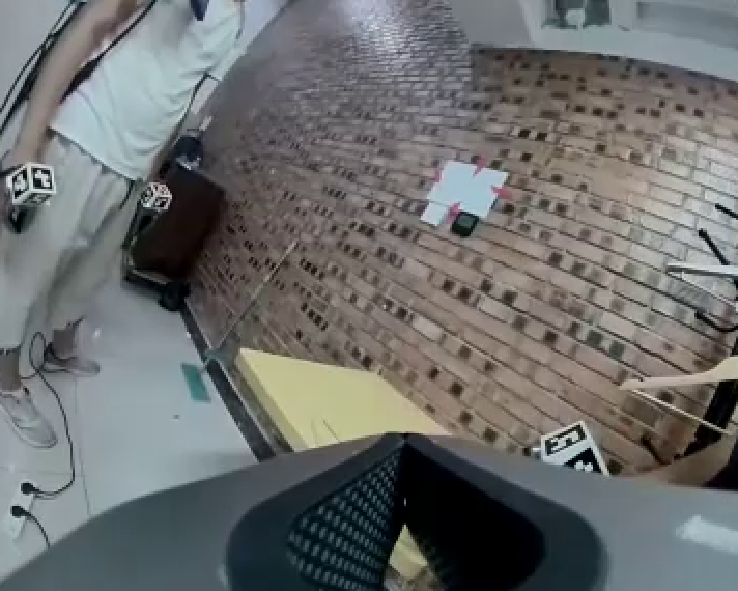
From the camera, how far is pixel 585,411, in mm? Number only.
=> 767
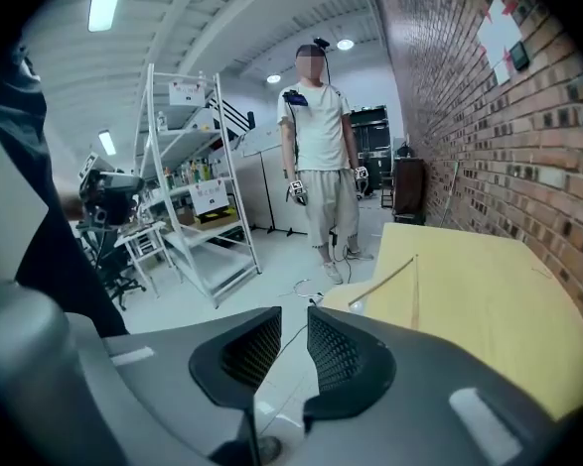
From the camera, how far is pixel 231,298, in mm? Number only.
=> 1295
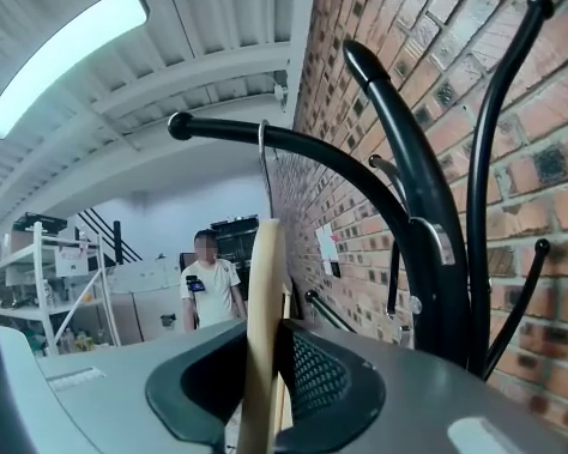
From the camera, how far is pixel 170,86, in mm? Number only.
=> 878
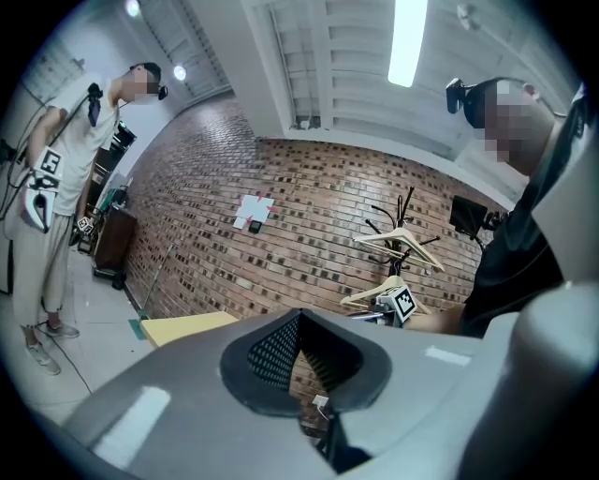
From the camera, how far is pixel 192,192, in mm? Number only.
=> 1377
